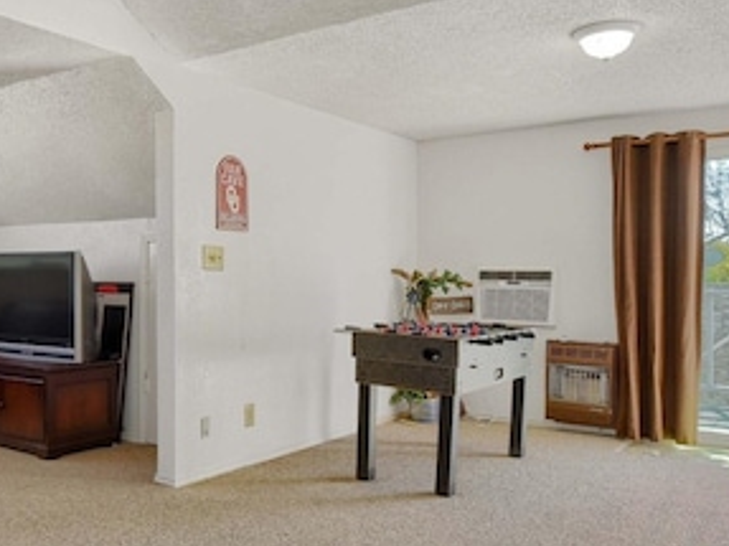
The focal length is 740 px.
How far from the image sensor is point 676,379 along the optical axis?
5119mm

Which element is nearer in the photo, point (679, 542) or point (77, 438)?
point (679, 542)

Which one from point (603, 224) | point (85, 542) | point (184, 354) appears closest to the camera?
point (85, 542)

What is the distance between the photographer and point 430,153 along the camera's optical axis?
602 centimetres

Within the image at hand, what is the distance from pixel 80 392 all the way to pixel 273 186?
1.74 meters

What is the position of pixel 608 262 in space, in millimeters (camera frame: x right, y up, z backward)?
(1591, 69, -5389)

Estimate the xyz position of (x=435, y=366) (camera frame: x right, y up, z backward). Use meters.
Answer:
(0.32, -0.46, -3.70)

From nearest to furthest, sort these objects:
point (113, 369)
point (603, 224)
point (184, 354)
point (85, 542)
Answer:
point (85, 542) < point (184, 354) < point (113, 369) < point (603, 224)

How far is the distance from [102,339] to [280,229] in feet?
4.82

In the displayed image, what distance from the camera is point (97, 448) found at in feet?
14.6

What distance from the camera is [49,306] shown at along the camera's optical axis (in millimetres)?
4458

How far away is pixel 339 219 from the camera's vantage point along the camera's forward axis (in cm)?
502

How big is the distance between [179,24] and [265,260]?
4.81 ft

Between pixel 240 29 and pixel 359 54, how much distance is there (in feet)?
2.22

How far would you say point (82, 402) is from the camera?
434 centimetres

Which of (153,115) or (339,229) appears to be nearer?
(153,115)

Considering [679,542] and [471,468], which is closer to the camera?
[679,542]

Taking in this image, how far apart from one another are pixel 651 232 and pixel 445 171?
1.54 metres

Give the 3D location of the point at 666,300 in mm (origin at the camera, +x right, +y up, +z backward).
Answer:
(1863, -177, -5143)

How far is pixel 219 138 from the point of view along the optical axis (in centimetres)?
396

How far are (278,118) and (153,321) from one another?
1.51m

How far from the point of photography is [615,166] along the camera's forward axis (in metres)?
5.23

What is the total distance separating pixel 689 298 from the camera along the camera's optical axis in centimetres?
504
